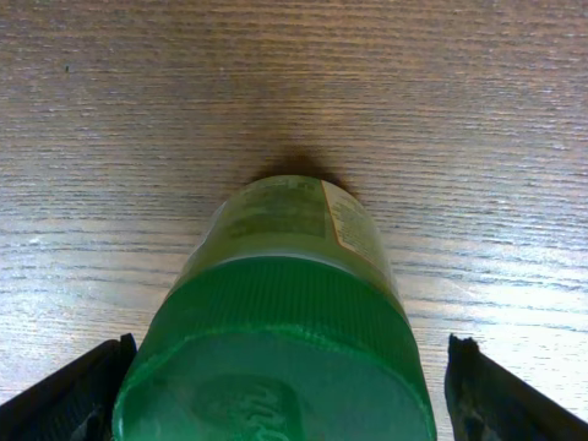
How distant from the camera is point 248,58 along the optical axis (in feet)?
0.41

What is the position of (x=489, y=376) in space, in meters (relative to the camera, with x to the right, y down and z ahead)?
(0.037, 0.030, 0.076)

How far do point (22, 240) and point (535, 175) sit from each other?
0.645ft

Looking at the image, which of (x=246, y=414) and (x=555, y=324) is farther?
(x=555, y=324)

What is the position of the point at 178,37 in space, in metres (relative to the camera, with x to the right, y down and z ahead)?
(-0.037, -0.058, 0.125)

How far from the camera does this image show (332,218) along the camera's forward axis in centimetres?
11.2

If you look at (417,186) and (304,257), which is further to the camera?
(417,186)

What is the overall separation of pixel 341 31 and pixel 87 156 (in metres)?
0.10

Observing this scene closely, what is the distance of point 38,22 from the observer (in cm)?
12.4

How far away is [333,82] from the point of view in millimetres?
128

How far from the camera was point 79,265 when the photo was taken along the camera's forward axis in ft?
0.53

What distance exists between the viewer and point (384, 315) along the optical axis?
0.273 feet

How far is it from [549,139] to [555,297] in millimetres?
64

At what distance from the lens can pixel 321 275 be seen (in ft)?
0.28

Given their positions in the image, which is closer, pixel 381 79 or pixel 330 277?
pixel 330 277

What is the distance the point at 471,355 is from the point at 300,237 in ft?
0.15

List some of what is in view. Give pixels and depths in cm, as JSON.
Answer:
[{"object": "green cap", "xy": [286, 320], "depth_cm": 7.1}]

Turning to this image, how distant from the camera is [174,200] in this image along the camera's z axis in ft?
0.49
